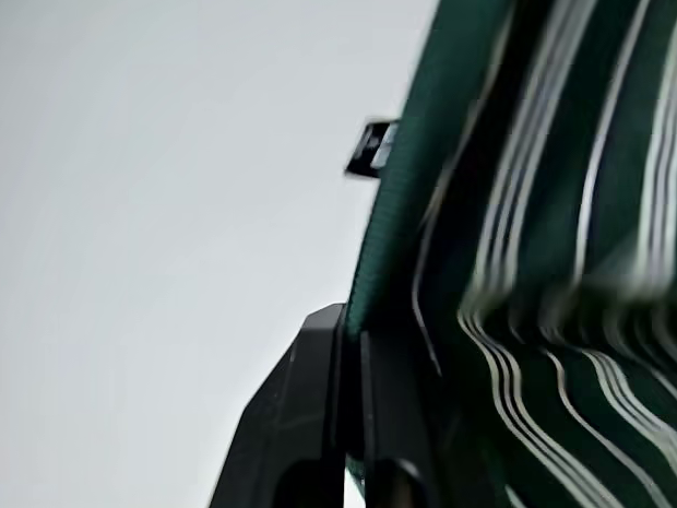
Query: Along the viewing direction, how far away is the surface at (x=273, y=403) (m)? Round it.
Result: Looks like 0.06 meters.
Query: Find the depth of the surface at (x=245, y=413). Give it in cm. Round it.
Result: 6 centimeters, roughly.
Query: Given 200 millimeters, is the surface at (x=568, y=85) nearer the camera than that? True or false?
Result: True.
